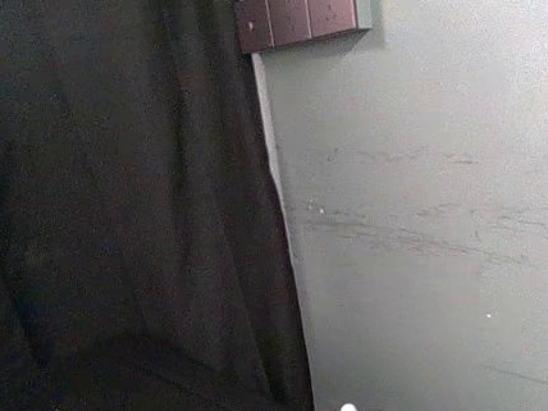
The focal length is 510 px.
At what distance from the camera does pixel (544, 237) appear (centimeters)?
65.4
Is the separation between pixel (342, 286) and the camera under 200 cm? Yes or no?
yes
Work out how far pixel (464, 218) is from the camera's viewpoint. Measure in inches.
28.9
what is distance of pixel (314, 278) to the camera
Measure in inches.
39.9
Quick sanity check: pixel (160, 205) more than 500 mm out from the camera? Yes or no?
yes
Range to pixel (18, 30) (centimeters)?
81.6
